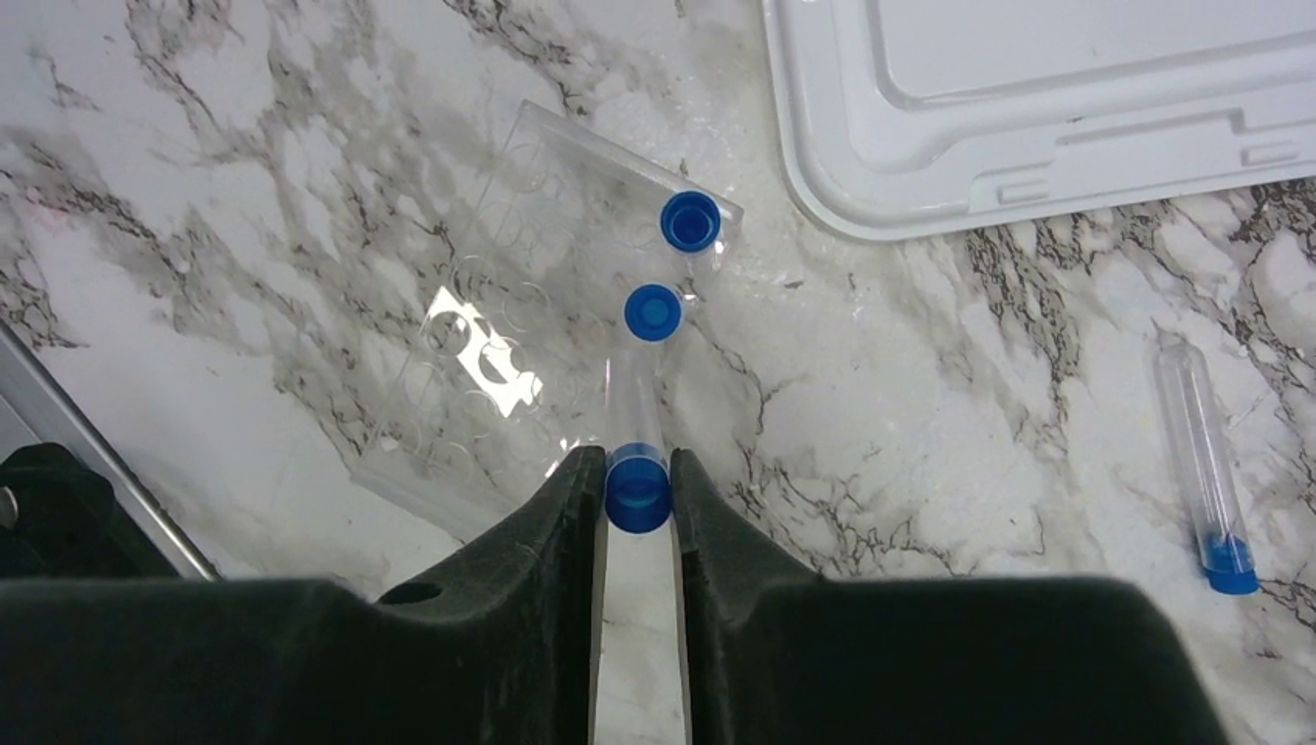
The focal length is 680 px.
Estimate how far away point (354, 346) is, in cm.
24.9
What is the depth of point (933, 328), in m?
0.230
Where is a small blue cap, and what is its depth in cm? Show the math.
Location: (651, 303)
Edge pixels: (624, 312), (682, 312)
Apparent size = 682 − 624 = 58 px
True size ≈ 1.3 cm
Depth = focal length × true size / apparent size = 680 × 1.3 / 58 = 15.2 cm
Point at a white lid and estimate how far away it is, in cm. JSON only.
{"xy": [980, 112], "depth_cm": 21.1}
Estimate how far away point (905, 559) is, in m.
0.238
